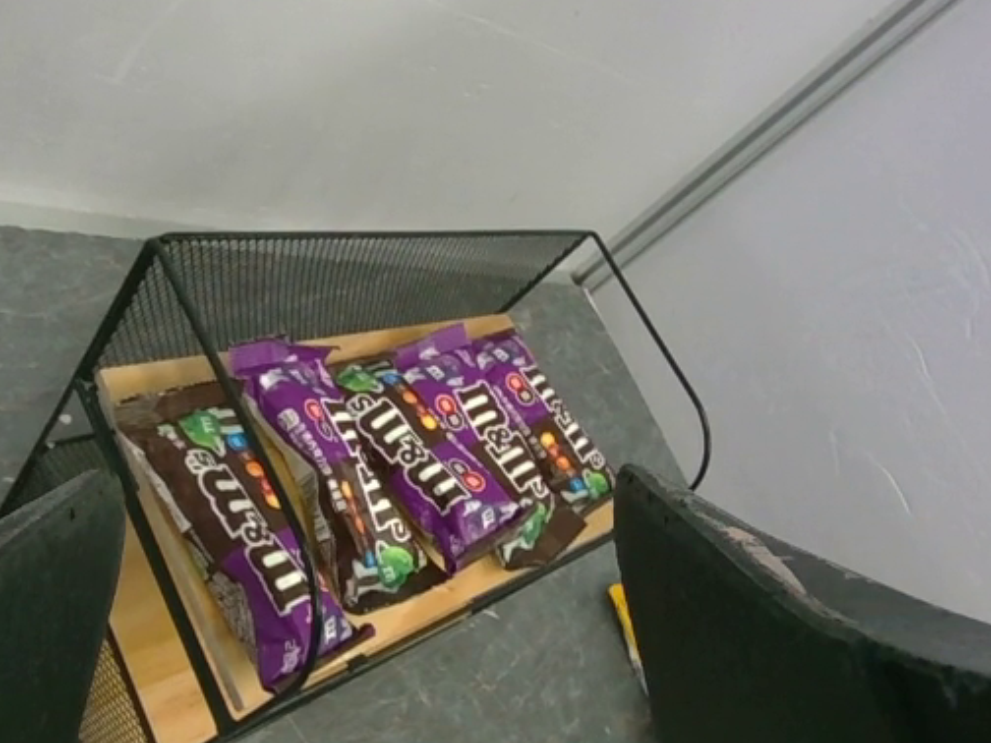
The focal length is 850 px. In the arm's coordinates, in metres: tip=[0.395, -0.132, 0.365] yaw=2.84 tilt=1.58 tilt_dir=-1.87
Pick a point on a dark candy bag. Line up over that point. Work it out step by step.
Dark candy bag: pixel (370, 547)
Going straight down, the gripper lands: below the image
Gap right in the image ≈ 0.102 m
Gap up in the image ≈ 0.095 m
Image right, in the arm's axes = (cos(yaw), sin(yaw)) = (cos(2.84), sin(2.84)) = (-0.955, 0.297)
Image up, in the arm's axes = (-sin(yaw), cos(yaw)) = (-0.297, -0.955)
Move = gap right * image right + gap up * image up = 0.102 * (-0.955, 0.297) + 0.095 * (-0.297, -0.955) = (-0.126, -0.060) m
New position = tip + move = (0.395, -0.132) + (-0.126, -0.060) = (0.269, -0.192) m
Length of the move = sqrt((-0.126)^2 + (-0.060)^2) = 0.140 m
Lined up before the move (within 0.02 m)? 0.140 >= 0.02, so no
